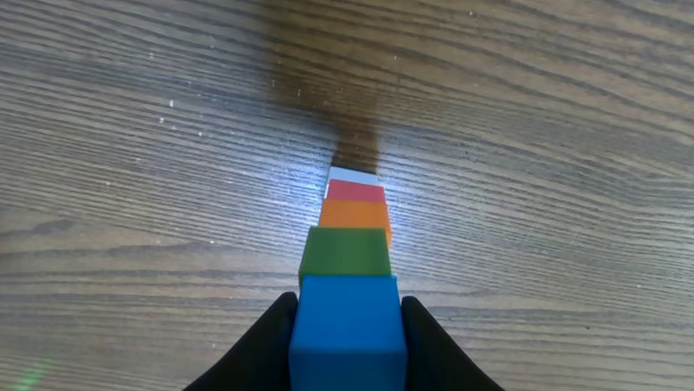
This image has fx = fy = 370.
Ranking the spot at (552,103) and the blue cube at pixel (346,343) by distance from the camera, which comes out farther? -> The spot at (552,103), by depth.
how far away is the spot at (552,103) from the blue cube at pixel (346,343) -> About 0.164 meters.
Which is nearer to us in this shot, the spot at (626,239) or the spot at (367,100)? -> The spot at (367,100), by the look of it.
Of the spot at (550,225) and the spot at (393,39), is the latter farther from the camera? -> nope
Out of the spot at (434,362) and the spot at (435,56), which is closer in? -> the spot at (434,362)
Could you tell me how far apart the spot at (626,239) and the spot at (393,39) really are? -> Estimated: 0.175 meters.
